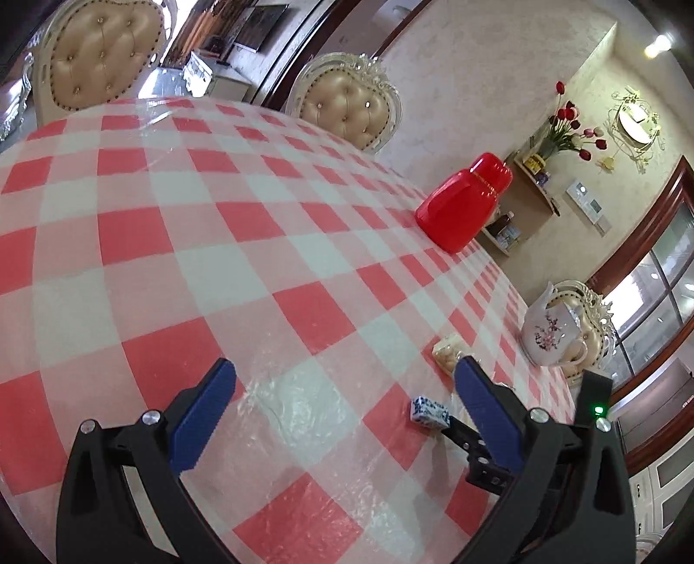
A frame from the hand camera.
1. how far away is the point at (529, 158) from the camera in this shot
approximately 36.8in
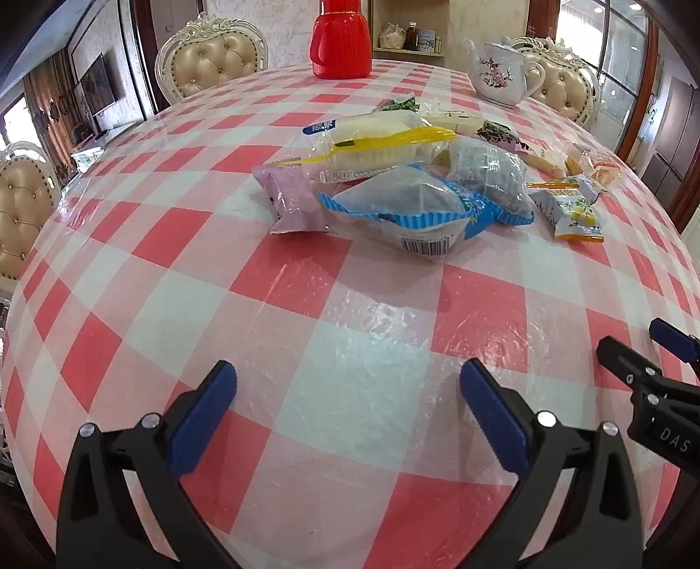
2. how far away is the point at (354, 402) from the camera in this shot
approximately 4.3in
